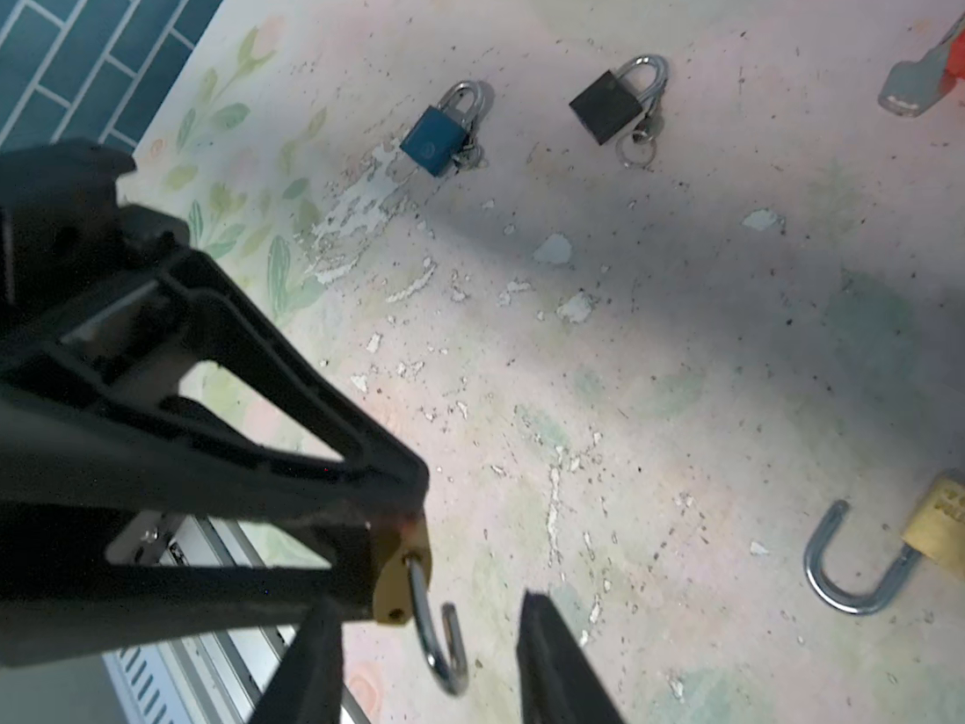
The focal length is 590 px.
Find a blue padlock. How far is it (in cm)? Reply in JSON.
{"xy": [438, 144], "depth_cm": 38.4}
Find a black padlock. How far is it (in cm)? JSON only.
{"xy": [609, 107], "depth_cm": 32.9}
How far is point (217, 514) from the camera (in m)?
0.107
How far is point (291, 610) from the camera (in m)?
0.119
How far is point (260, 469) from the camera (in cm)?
11.0
